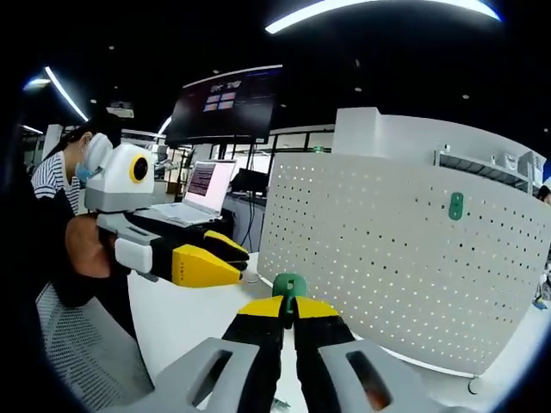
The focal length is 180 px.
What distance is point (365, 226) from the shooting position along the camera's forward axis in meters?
0.314

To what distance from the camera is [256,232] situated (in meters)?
2.333

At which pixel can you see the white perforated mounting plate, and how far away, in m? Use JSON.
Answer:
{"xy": [405, 258], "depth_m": 0.256}

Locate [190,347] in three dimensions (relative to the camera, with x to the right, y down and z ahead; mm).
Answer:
(-161, 234, 216)

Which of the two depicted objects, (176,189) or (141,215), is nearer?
(141,215)

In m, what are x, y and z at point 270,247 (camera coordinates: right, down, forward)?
(-0.037, 0.100, 0.493)

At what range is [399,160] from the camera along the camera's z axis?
26.6cm

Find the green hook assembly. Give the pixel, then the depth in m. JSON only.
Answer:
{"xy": [290, 287], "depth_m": 0.122}

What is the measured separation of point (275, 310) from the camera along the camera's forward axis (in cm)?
8.3

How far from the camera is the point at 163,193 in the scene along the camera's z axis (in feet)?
11.747

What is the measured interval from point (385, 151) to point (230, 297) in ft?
9.415

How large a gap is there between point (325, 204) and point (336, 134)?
2.890m

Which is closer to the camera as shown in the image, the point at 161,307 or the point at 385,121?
the point at 161,307

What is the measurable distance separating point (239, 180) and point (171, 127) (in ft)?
7.208

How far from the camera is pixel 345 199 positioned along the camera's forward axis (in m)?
0.344

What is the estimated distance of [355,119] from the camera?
2595 millimetres

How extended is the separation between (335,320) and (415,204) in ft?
0.882

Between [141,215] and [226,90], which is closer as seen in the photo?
[141,215]

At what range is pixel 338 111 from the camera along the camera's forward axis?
2802mm
